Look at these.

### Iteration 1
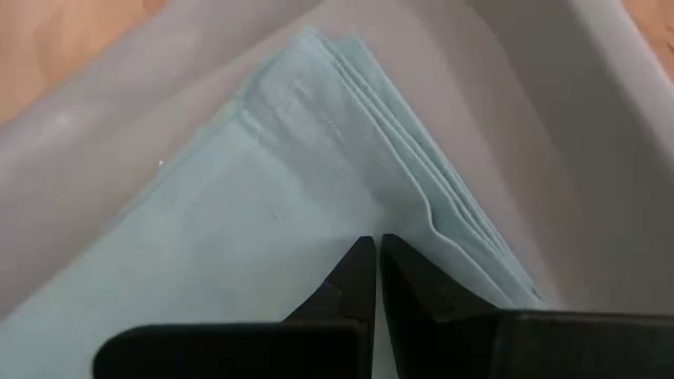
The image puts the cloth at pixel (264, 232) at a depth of 120 mm.
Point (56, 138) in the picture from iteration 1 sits 149 mm from the camera.

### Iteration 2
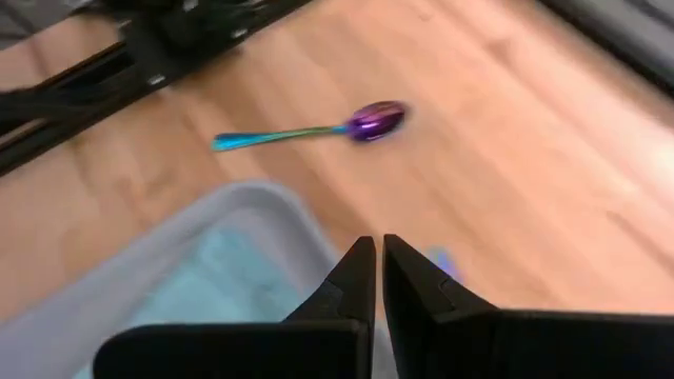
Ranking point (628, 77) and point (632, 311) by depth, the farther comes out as point (628, 77).
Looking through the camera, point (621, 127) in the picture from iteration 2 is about 333 mm away.
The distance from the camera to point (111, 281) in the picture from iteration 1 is 136 mm.
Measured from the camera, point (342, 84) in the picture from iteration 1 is 112 mm away.
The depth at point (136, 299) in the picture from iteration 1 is 132 mm.
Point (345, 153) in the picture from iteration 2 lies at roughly 347 mm from the camera.
